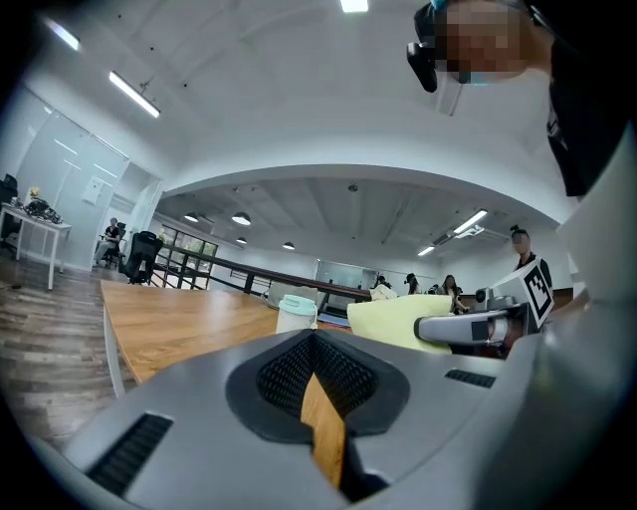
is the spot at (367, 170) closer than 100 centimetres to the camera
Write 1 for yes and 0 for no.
0
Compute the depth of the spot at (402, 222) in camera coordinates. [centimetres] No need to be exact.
Roughly 432 centimetres.
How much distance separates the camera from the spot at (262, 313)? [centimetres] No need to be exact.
Roughly 77 centimetres.
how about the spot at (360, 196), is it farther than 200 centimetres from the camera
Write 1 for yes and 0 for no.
1
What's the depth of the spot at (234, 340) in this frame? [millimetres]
Roughly 401 millimetres.
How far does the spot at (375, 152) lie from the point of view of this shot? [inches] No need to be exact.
Roughly 51 inches.
